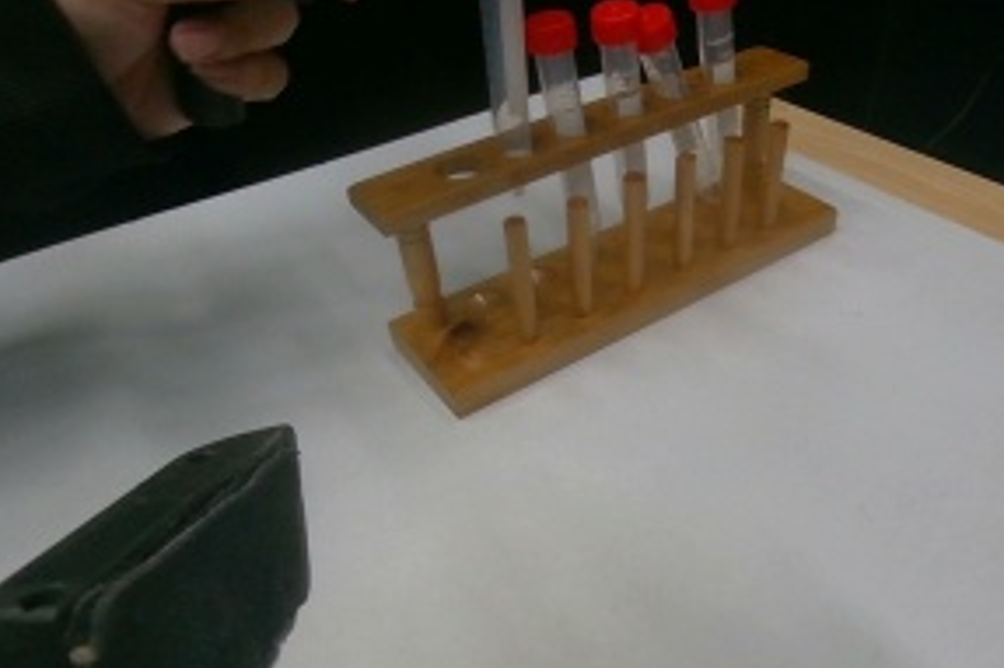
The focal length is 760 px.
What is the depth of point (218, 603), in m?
0.07
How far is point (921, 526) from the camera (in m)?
0.28
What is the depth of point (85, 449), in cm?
32.6
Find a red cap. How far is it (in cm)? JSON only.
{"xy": [557, 36], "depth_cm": 30.6}
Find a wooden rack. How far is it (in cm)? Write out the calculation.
Position in the image: (488, 337)
Edge pixels: (413, 297), (781, 172)
Span in the image = √((781 − 413)² + (297 − 172)²) = 389 px
True span ≈ 19.3 cm
Distance from the camera = focal length × true span / span in the image = 760 × 19.3 / 389 = 37.7 cm
